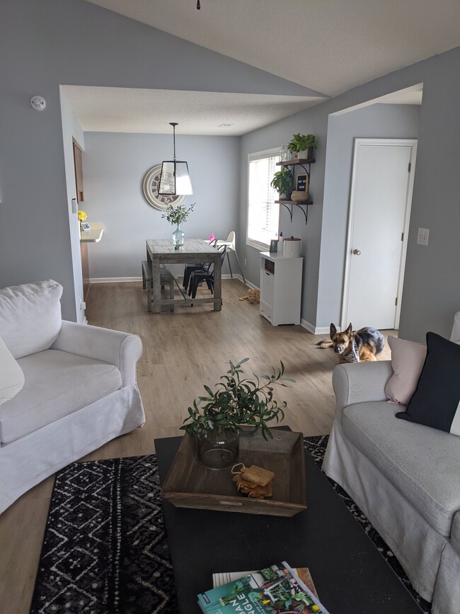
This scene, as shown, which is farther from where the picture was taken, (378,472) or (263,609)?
(378,472)

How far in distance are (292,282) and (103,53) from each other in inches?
114

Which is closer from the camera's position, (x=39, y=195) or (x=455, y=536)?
(x=455, y=536)

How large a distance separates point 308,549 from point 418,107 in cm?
456

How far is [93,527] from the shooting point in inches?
85.4

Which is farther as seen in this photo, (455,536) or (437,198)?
(437,198)

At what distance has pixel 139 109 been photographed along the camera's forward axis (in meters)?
5.20

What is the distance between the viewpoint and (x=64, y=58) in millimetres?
3865

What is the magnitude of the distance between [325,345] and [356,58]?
2.50 m

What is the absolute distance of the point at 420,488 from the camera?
182 centimetres

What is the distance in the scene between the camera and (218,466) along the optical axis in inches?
74.9

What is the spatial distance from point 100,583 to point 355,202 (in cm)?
410

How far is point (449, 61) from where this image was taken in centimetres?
294

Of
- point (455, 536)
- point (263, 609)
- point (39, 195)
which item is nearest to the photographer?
point (263, 609)

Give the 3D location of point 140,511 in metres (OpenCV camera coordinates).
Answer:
(-0.42, 0.97, 2.27)

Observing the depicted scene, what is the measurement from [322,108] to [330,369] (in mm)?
2560

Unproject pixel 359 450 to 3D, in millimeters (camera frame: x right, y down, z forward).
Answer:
(621, 684, 2295)

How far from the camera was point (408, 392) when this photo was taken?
2.37 meters

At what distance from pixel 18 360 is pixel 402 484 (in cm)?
221

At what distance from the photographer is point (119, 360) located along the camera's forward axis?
285cm

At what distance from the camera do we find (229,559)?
1.50 meters

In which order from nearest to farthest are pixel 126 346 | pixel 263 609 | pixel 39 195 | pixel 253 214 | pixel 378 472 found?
pixel 263 609 → pixel 378 472 → pixel 126 346 → pixel 39 195 → pixel 253 214

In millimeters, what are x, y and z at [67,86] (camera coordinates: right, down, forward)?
(-1347, -1831, 3979)
